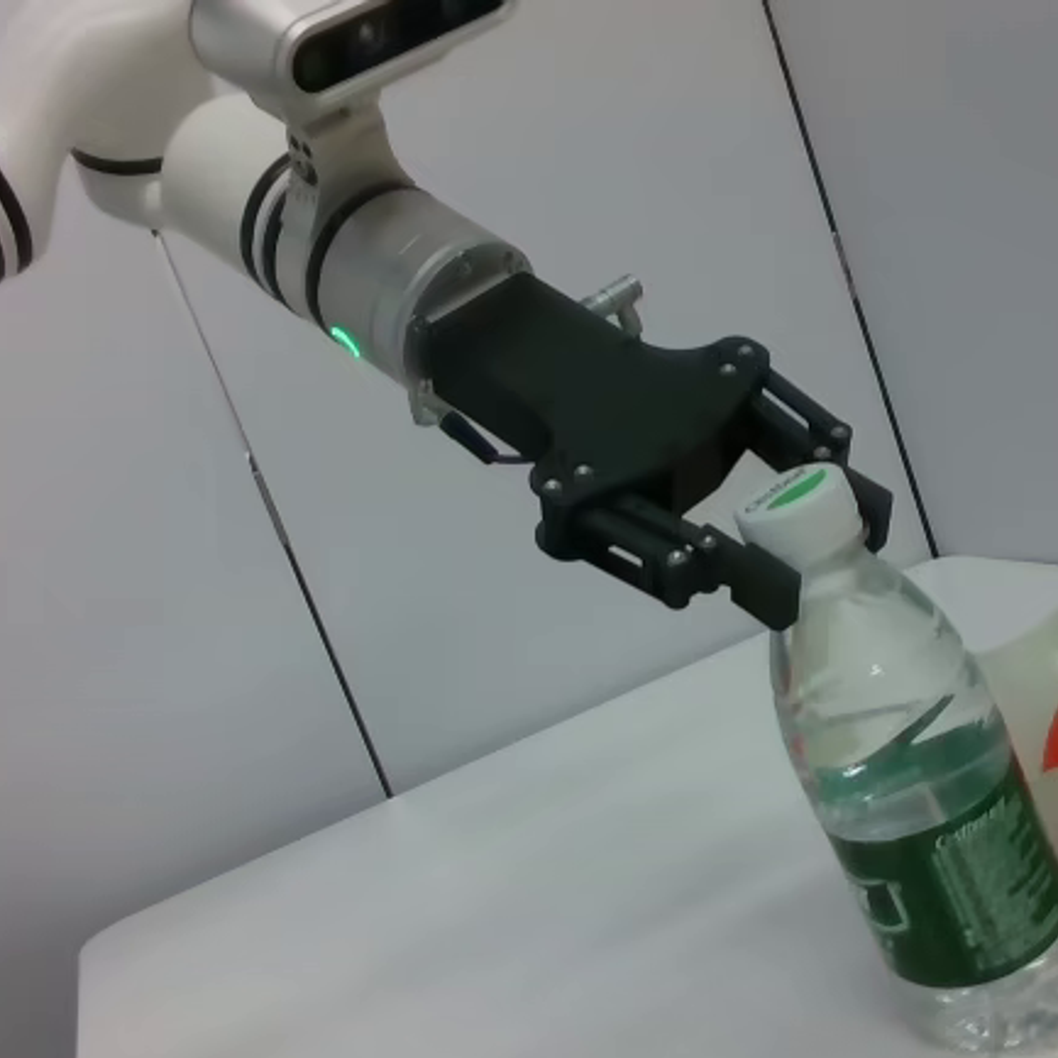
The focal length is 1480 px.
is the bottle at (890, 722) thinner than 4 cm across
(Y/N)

N

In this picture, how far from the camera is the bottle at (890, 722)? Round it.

41 cm

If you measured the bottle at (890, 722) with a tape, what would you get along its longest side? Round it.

18 cm

